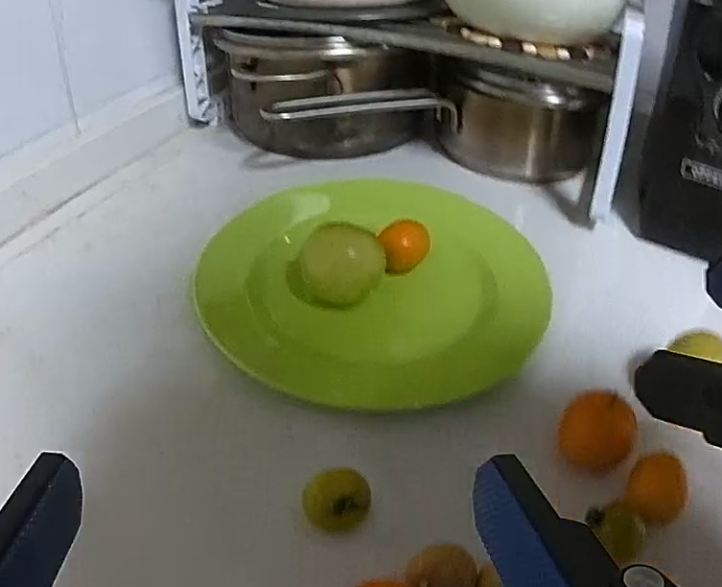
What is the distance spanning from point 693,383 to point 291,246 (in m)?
0.31

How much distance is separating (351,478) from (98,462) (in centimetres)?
13.0

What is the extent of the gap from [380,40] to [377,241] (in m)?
0.18

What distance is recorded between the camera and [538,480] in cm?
27.0

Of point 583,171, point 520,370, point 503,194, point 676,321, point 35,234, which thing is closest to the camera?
point 520,370

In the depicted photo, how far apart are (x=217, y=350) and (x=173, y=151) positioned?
28.1 centimetres

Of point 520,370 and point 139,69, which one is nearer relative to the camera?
point 520,370

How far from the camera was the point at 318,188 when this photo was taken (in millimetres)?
438

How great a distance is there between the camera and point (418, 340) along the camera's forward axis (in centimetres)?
33.7

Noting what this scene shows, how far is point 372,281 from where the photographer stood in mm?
345

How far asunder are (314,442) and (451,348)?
0.316 ft

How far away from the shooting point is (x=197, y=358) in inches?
12.85

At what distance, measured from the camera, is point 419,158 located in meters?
0.53

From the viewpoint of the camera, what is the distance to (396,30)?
42.0 centimetres

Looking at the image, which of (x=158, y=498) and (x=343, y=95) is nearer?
(x=158, y=498)

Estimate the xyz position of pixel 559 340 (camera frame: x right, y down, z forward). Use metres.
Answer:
(0.122, 0.028, 0.347)

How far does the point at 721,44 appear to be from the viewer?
1.027 ft

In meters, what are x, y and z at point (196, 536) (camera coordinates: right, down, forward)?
(-0.071, 0.109, 0.240)

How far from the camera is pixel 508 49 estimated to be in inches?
15.34

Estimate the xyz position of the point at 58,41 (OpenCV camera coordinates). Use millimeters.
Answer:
(-243, -212, 409)

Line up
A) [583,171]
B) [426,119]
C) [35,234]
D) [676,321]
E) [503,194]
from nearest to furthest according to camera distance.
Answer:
1. [676,321]
2. [35,234]
3. [503,194]
4. [583,171]
5. [426,119]

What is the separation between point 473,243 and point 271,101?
0.701 ft
